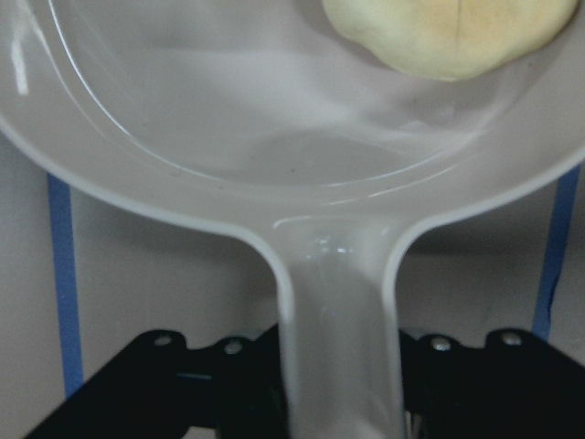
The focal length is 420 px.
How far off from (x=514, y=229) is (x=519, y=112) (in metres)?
0.066

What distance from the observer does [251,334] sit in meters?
0.115

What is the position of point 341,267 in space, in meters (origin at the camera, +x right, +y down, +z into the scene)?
(0.013, 0.014, 0.121)

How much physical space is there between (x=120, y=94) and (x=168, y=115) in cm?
2.0

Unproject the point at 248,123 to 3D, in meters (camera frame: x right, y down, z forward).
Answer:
(-0.020, -0.039, 0.174)

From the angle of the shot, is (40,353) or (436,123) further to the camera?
(40,353)

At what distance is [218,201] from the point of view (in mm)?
151

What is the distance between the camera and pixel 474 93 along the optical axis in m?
0.171

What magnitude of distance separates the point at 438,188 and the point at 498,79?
5.4 cm

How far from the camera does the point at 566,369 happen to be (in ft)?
0.309

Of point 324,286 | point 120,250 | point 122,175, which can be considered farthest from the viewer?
point 120,250

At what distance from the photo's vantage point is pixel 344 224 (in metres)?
0.127

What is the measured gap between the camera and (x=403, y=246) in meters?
0.124

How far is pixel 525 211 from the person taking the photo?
206 millimetres

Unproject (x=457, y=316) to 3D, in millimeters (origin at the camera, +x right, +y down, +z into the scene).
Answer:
(80, 49, 209)

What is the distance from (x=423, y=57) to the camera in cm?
15.4

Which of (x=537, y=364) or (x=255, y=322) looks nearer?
(x=537, y=364)

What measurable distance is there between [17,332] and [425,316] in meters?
0.195

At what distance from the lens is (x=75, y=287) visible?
0.199 m

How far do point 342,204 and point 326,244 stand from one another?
1.29 inches

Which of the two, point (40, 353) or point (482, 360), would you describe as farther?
point (40, 353)

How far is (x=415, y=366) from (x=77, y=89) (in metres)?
0.156

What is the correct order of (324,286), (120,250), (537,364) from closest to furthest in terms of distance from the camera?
(537,364), (324,286), (120,250)
